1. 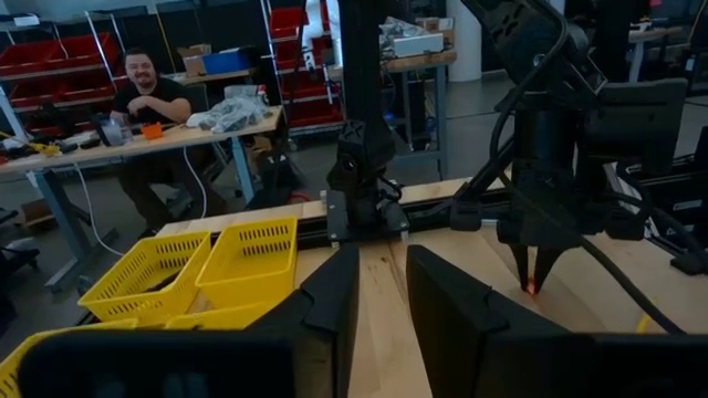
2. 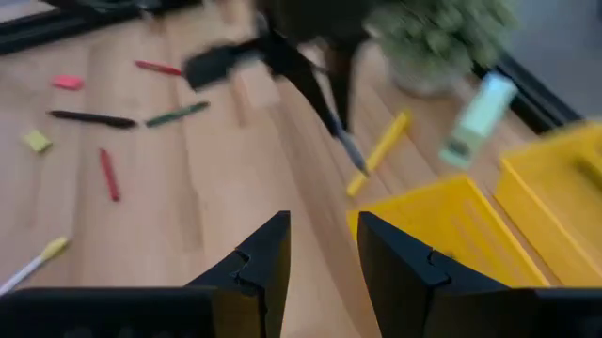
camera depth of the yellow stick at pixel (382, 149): 34 cm
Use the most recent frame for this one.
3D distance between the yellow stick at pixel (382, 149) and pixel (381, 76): 13 cm
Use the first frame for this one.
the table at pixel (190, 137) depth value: 190 cm
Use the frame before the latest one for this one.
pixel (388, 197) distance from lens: 58 cm
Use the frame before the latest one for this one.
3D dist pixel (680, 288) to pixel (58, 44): 487 cm
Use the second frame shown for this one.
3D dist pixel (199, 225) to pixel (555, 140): 35 cm
